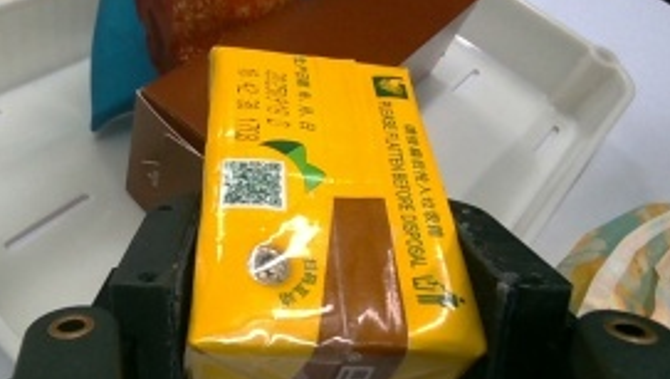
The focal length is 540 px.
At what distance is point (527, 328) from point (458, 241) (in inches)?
0.72

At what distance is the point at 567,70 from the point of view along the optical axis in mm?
329

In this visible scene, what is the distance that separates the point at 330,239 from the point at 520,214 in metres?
0.202

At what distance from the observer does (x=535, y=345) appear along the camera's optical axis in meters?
0.079

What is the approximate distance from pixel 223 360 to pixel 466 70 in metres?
0.293

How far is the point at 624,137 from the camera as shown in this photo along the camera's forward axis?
35.0cm

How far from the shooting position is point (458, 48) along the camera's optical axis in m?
0.346

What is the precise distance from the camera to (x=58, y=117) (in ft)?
0.691

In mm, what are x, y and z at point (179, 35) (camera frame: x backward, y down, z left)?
(-198, -57, 58)

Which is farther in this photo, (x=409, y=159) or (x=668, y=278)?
(x=668, y=278)

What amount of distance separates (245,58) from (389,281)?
5.8 centimetres

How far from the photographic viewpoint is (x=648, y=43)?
1.449 feet

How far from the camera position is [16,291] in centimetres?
16.2

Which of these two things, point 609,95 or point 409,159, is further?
point 609,95

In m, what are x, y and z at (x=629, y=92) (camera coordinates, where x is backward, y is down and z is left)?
(-0.301, -0.048, -0.148)

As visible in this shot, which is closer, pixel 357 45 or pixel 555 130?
pixel 357 45

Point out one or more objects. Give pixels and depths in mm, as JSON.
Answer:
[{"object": "carton", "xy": [330, 293], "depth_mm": 78}]

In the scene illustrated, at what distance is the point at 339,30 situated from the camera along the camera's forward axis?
0.215m
